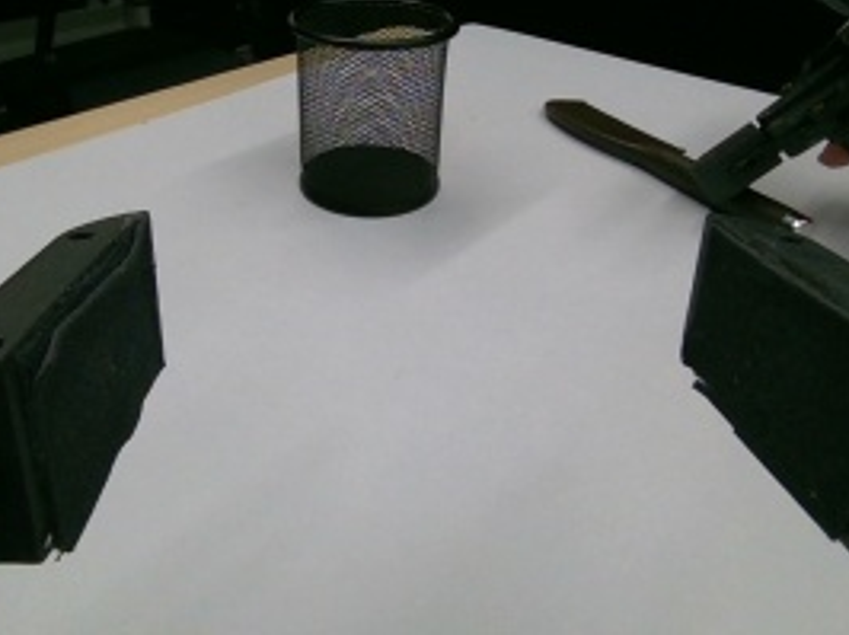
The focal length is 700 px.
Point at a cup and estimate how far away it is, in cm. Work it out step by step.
Location: (355, 154)
Edges: (301, 106), (442, 106)
Span in pixels = 442 - 301 = 141 px
Actual span ~ 7.5 cm
Distance = focal length * actual span / span in pixels = 700 * 7.5 / 141 = 37.2 cm
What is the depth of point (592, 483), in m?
0.24
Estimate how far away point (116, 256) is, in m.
0.09
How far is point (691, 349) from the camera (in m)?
0.11
